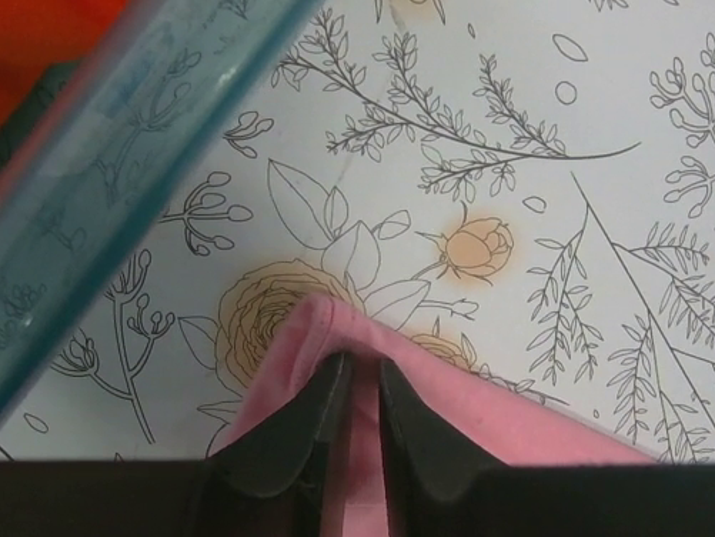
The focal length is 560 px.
Camera distance of the surface at <60, 173>?

About 0.130 meters from the camera.

Could you check which is nearer to the camera, the surface at <259, 436> or the surface at <504, 229>?

Should be the surface at <259, 436>.

How far does the camera sit from the surface at <114, 339>?

0.142 meters or so.

Depth to the surface at <280, 374>, please.

About 0.149 meters from the camera.

